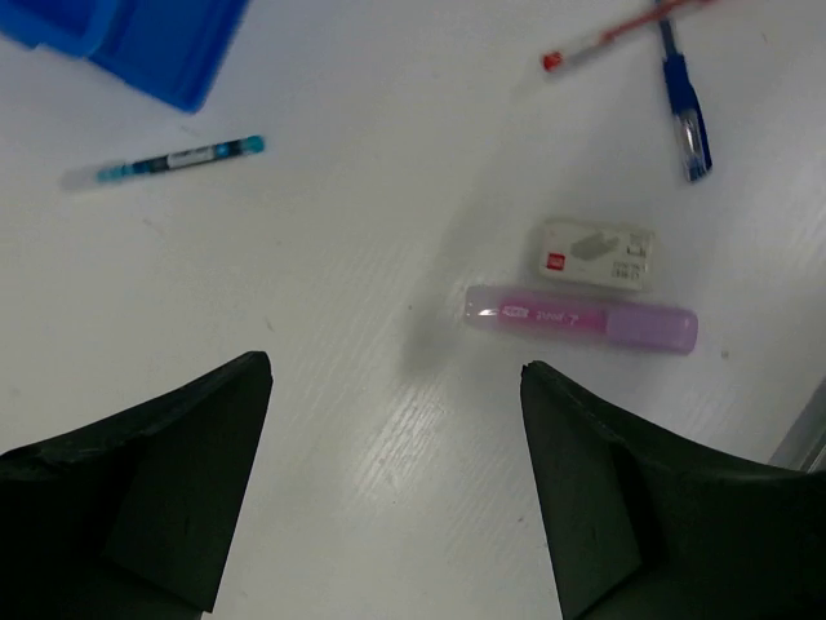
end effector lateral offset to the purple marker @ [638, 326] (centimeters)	right by 12
